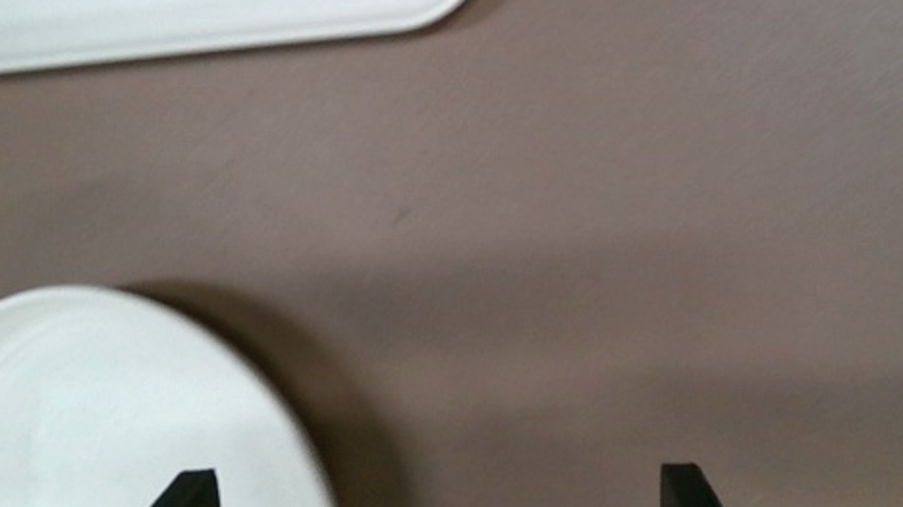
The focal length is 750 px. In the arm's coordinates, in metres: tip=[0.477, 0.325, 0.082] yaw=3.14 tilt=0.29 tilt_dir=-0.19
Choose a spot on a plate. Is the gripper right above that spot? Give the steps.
Plate: at (68, 400)
Spot straight below the gripper: (527, 375)
Offset right in the image ≈ -0.176 m
Offset up in the image ≈ -0.017 m
Image right, in the arm's axes = (cos(yaw), sin(yaw)) = (cos(3.14), sin(3.14)) = (-1.000, 0.002)
Image up, in the arm's axes = (-sin(yaw), cos(yaw)) = (-0.002, -1.000)
Move = offset right × image right + offset up × image up = -0.176 × (-1.000, 0.002) + (-0.017) × (-0.002, -1.000) = (0.176, 0.017) m
New position = tip + move = (0.477, 0.325) + (0.176, 0.017) = (0.653, 0.342) m
Length of the move = √(0.176² + 0.017²) = 0.177 m
Lined up (within 0.02 m)? 0.177 ≥ 0.02, so no
